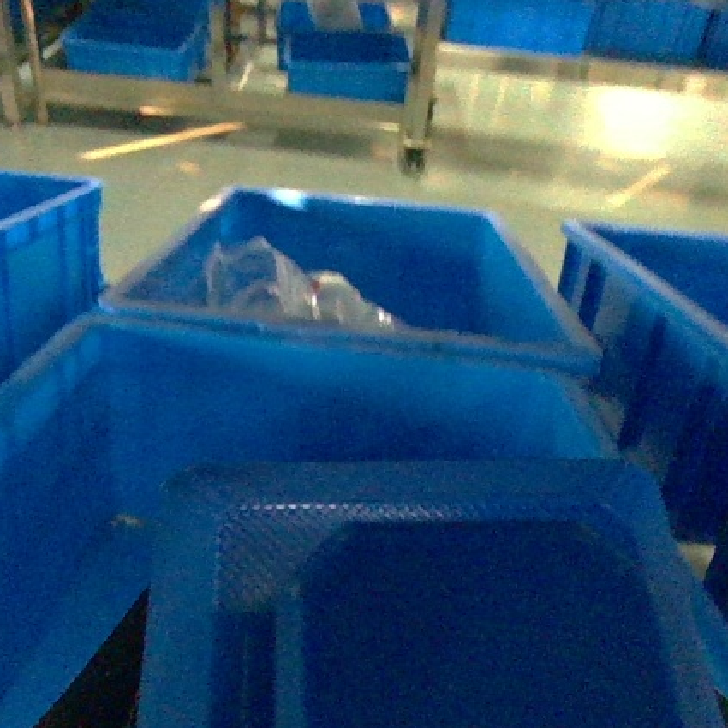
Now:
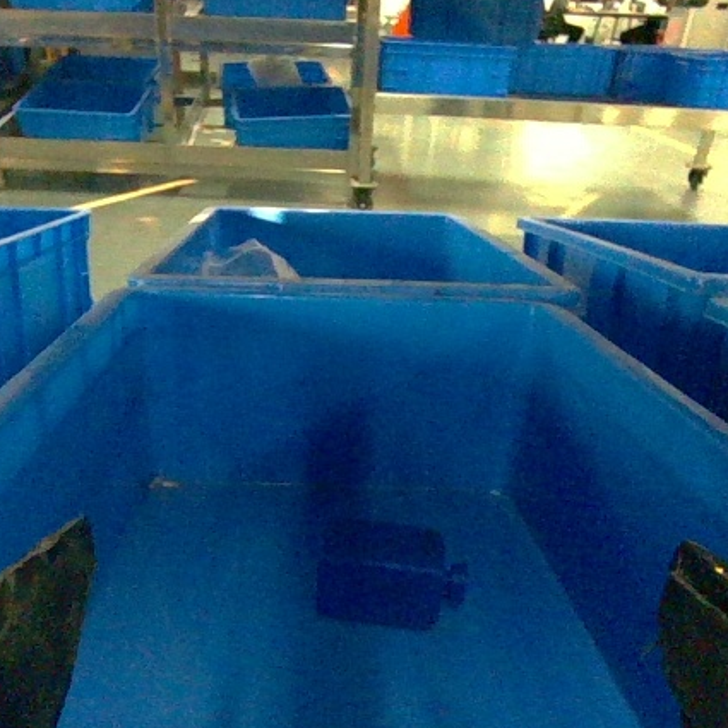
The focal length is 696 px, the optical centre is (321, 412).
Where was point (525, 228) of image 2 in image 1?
[568, 237]
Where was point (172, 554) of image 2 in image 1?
[117, 616]
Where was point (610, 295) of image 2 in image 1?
[647, 338]
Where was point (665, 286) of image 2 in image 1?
[705, 352]
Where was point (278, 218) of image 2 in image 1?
[300, 203]
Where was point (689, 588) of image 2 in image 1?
on the gripper
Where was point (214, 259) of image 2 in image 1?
[222, 253]
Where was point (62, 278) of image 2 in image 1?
[65, 258]
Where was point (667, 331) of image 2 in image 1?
[700, 398]
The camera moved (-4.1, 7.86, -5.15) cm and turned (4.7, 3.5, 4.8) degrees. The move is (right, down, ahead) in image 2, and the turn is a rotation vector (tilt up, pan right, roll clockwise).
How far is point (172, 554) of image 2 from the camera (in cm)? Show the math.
In image 1: (117, 616)
Lens distortion: small
Corrected for the turn = (117, 616) rotated by (-4.7, -3.5, -4.8) degrees = (84, 704)
Shift in y = 704 - 554 = 150 px
Pixels from centre = 704 - 412 = 292 px
Depth = (focal length * move down - pixels from centre * move ahead) / shift = (696 * 7.86 - 292 * (-5.15)) / 150 = (5470.56 - (-1503.8)) / 150 = 6974.36 / 150 = 46.5 cm
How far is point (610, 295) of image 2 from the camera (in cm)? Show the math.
In image 1: (647, 338)
Lens distortion: small
Corrected for the turn = (647, 338) rotated by (-4.7, -3.5, -4.8) degrees = (590, 372)
Shift in y = 372 - 295 = 77 px
Pixels from centre = 372 - 412 = -40 px
Depth = (focal length * move down - pixels from centre * move ahead) / shift = (696 * 7.86 - (-40) * (-5.15)) / 77 = (5470.56 - 206) / 77 = 5264.56 / 77 = 68.4 cm
